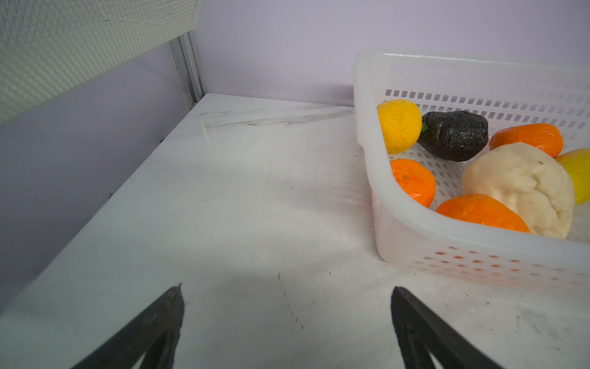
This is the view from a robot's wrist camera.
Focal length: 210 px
Would a person carrying the basket at (517,94) over to the orange fruit at (416,181) have to move it toward the right or the left side of the photo?
left
If the gripper moves 6 inches straight forward, do its fingertips undershoot the position level with the basket at (517,94)?
yep
Looking from the orange fruit at (416,181) in the image, is the basket at (517,94) up or down?
up
